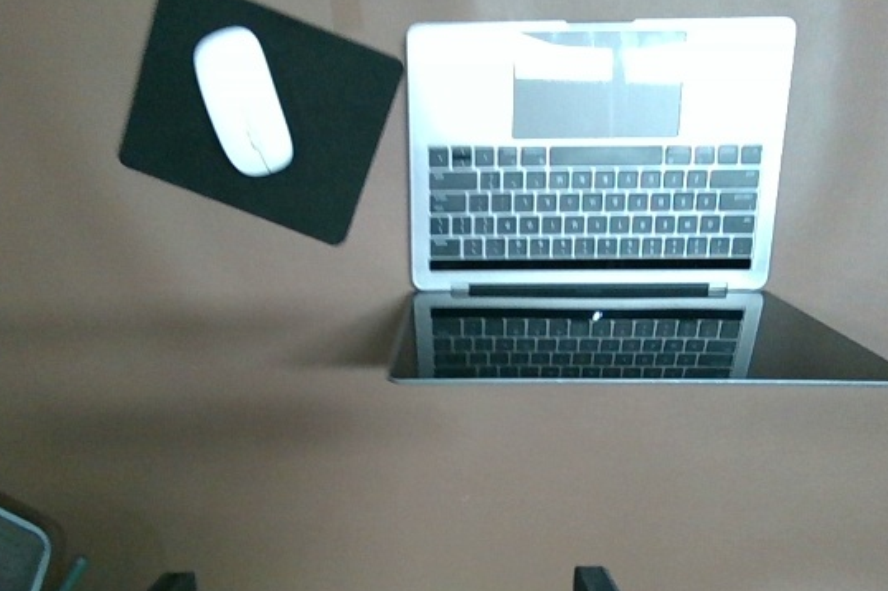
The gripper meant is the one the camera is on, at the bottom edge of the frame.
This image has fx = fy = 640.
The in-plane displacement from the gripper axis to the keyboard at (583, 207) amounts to 14 centimetres right and 14 centimetres up.
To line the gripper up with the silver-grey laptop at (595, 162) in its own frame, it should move 14 centimetres right and 18 centimetres up.
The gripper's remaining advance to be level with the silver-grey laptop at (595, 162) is 37 centimetres.
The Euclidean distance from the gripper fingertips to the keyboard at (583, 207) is 43 centimetres.
